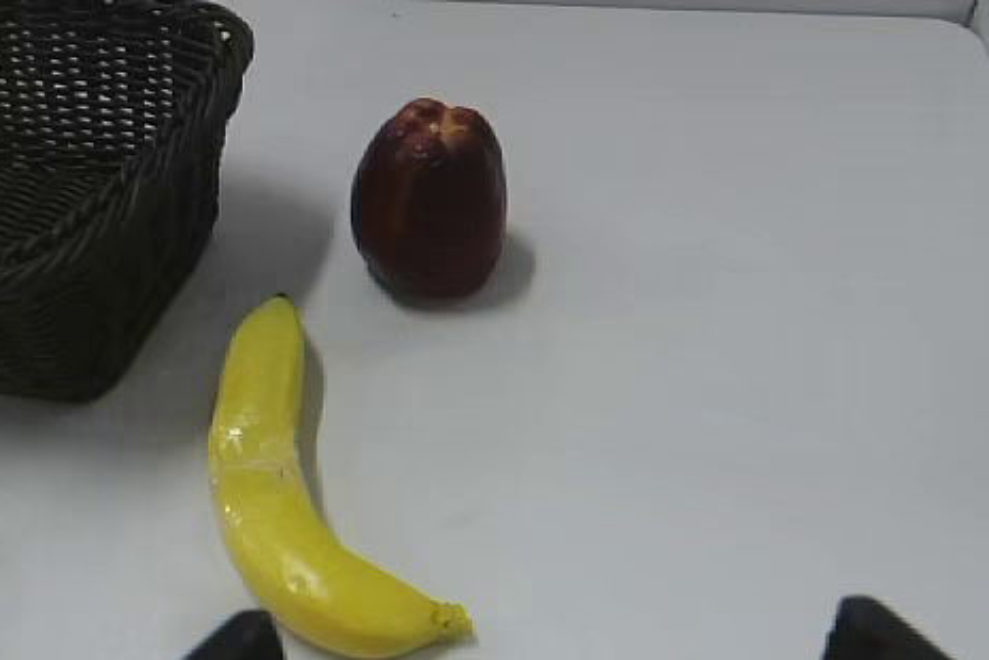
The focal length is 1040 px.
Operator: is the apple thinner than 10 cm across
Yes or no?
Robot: yes
